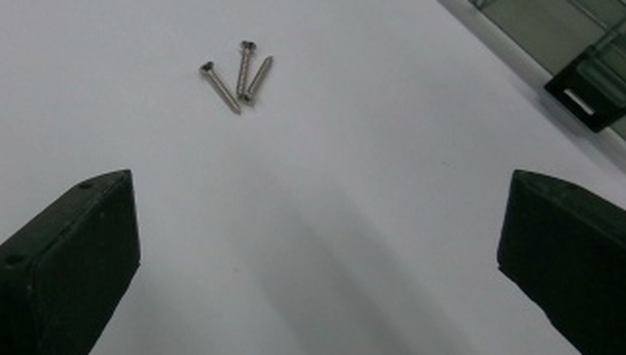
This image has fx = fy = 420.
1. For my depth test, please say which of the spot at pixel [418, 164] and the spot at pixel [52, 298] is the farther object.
spot at pixel [418, 164]
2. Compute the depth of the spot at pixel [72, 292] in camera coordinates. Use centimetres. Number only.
6.5
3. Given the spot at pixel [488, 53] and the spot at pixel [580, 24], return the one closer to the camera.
spot at pixel [580, 24]
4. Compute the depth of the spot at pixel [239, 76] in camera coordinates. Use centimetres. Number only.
16.4
